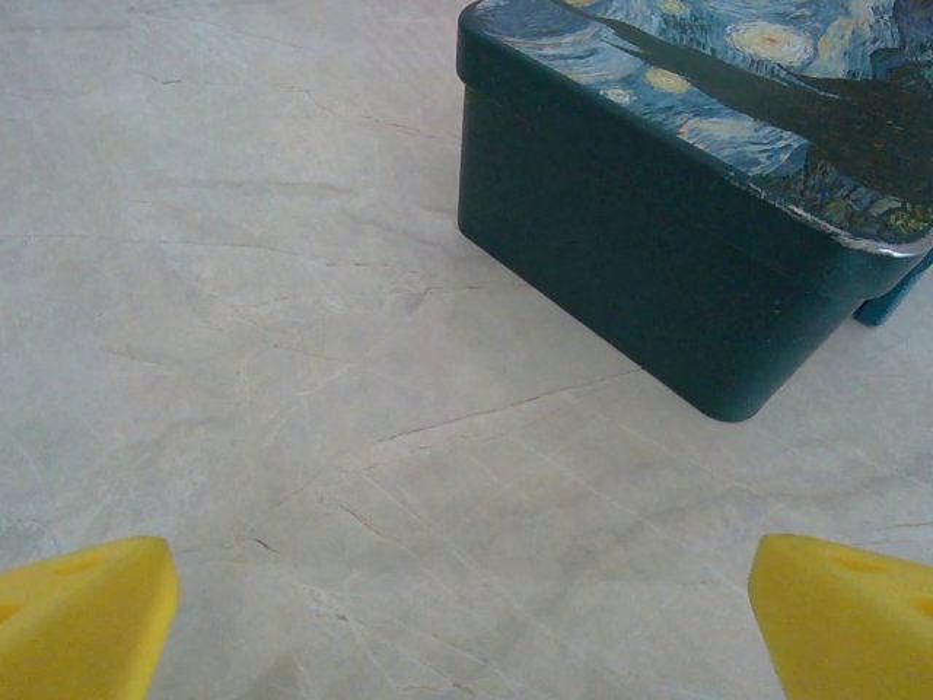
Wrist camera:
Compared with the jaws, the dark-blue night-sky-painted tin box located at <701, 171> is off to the right.
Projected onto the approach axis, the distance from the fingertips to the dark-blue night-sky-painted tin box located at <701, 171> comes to 6 cm.
